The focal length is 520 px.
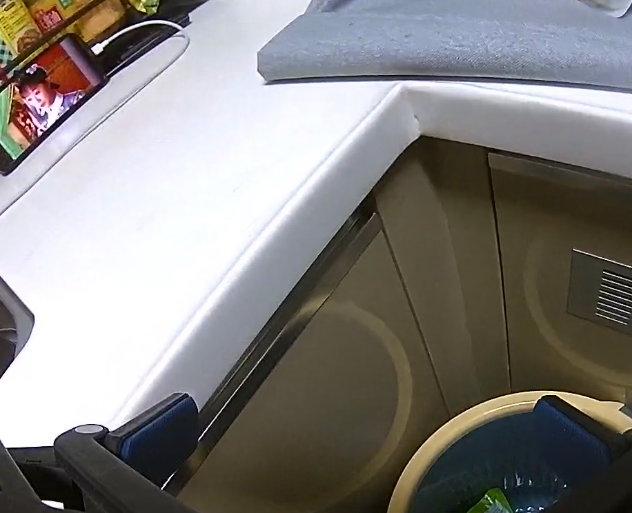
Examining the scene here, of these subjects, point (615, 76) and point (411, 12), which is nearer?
point (615, 76)

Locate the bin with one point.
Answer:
(426, 477)

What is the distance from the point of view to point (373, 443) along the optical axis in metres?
0.422

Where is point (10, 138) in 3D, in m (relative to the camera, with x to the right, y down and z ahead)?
(-0.325, -0.125, 0.471)

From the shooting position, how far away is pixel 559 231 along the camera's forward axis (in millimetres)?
345

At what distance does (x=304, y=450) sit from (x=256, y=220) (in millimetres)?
172

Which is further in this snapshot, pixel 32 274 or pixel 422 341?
pixel 422 341

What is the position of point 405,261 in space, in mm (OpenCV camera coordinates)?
(67, 4, 388)

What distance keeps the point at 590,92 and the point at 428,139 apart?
0.131m

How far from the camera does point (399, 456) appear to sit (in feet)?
1.547

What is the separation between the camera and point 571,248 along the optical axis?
0.350m

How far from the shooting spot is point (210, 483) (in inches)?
10.69

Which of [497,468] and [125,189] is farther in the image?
[497,468]

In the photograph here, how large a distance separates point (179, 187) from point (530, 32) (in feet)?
0.754

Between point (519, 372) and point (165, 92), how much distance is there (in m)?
0.457

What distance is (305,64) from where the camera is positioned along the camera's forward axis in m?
0.344

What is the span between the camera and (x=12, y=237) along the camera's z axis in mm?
370

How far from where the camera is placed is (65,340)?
254 mm
